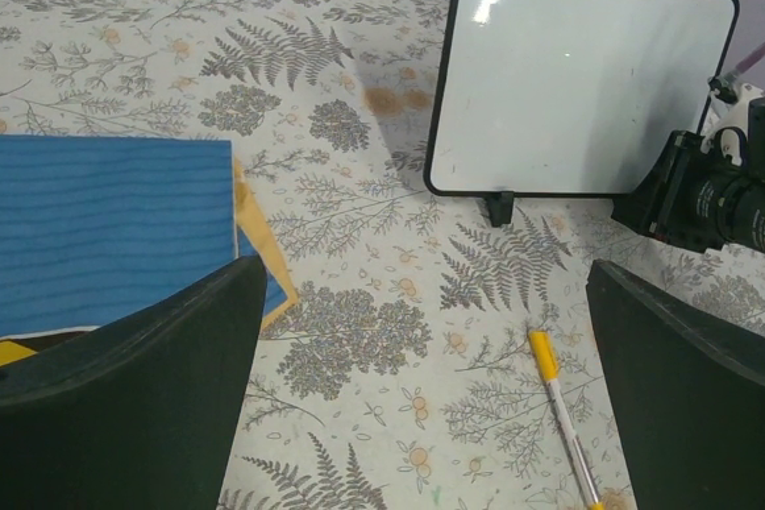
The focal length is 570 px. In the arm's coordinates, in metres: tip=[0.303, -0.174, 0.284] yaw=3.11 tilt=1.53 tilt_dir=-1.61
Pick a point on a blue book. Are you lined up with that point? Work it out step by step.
Blue book: at (48, 220)
Going straight down, the gripper lands at: (281, 480)
Error right in the image ≈ -0.181 m
Error up in the image ≈ 0.139 m
Image right, in the arm's axes = (cos(yaw), sin(yaw)) = (cos(3.11), sin(3.11)) = (-1.000, 0.032)
Image up, in the arm's axes = (-sin(yaw), cos(yaw)) = (-0.032, -1.000)
Move = error right * image right + error up * image up = -0.181 * (-1.000, 0.032) + 0.139 * (-0.032, -1.000) = (0.177, -0.145) m
Goal = tip + move = (0.303, -0.174) + (0.177, -0.145) = (0.480, -0.319) m
Distance to move = sqrt(0.177^2 + (-0.145)^2) = 0.229 m
Lined up (within 0.02 m)? 0.229 >= 0.02, so no
